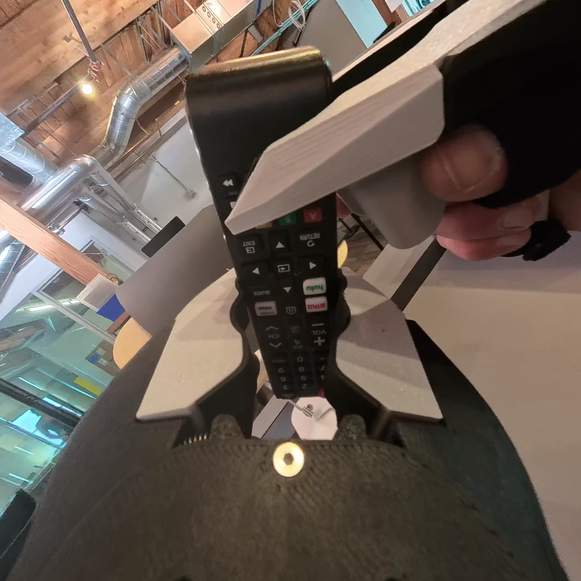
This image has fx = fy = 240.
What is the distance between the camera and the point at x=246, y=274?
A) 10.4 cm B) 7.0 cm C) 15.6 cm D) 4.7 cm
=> A
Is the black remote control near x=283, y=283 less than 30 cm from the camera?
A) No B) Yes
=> B
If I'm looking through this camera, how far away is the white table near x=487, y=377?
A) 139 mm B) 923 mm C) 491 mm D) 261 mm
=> D
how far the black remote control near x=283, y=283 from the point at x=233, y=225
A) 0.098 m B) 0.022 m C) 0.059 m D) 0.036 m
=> D
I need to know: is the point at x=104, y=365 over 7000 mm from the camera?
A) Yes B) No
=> B
